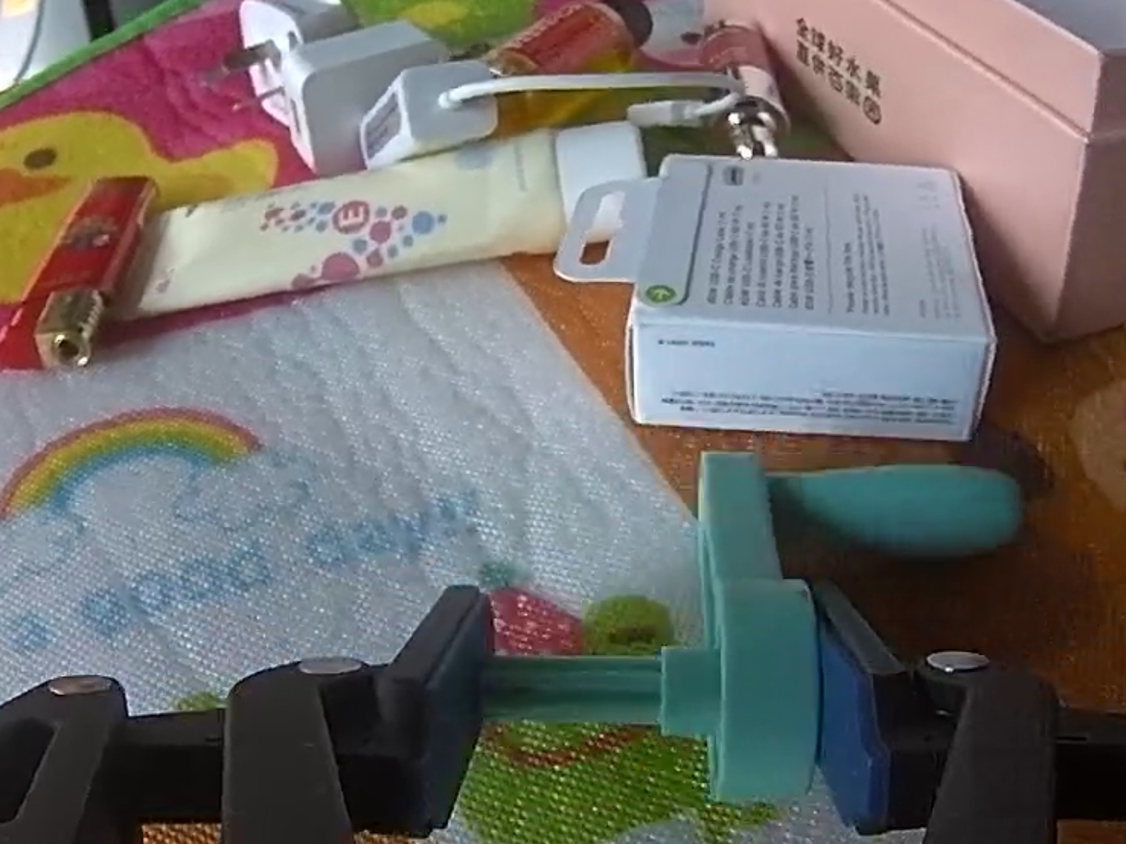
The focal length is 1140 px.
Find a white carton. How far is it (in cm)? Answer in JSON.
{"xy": [808, 291], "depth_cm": 21.5}
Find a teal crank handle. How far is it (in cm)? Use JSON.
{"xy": [754, 629], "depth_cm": 12.5}
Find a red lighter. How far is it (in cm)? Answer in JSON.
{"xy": [81, 271], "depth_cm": 25.3}
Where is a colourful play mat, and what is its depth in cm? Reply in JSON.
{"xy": [267, 489], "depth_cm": 20.8}
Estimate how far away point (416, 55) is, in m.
0.30
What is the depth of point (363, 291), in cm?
26.5
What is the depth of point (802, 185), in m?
0.25
